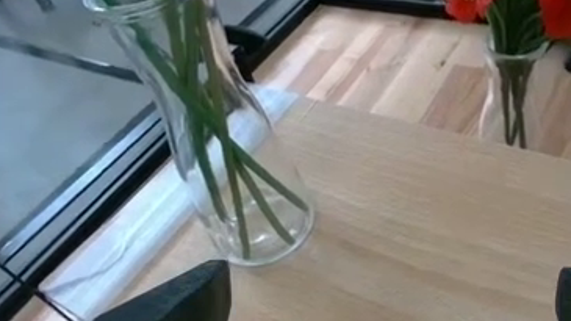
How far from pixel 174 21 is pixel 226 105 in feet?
0.142

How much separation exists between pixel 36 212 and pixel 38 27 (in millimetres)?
1611

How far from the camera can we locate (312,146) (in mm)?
325

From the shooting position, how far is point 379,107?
563mm

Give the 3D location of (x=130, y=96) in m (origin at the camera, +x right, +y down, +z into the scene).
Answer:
(-0.689, -0.285, 2.446)

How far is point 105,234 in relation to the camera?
315 mm

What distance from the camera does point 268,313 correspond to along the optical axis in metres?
0.246

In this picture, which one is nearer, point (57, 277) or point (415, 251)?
point (415, 251)

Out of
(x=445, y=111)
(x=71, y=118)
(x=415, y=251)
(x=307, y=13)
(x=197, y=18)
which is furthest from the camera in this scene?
(x=71, y=118)

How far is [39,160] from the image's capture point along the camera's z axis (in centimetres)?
225.9

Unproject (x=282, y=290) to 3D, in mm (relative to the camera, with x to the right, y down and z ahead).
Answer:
(-1, 65, 254)

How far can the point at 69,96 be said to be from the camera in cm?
258.5

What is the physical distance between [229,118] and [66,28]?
3216 mm

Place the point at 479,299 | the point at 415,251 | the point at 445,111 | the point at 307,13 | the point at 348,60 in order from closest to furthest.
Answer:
1. the point at 479,299
2. the point at 415,251
3. the point at 445,111
4. the point at 348,60
5. the point at 307,13

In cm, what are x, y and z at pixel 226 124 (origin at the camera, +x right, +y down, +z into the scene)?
(-2.5, -1.5, 22.8)

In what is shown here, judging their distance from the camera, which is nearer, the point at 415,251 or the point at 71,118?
the point at 415,251

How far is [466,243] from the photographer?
0.241 m

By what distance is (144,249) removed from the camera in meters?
0.299

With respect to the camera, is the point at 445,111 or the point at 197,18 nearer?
the point at 197,18

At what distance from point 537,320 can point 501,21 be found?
196mm

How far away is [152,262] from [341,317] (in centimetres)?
11.6

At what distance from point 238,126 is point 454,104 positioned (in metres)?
0.367

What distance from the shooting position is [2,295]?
491mm
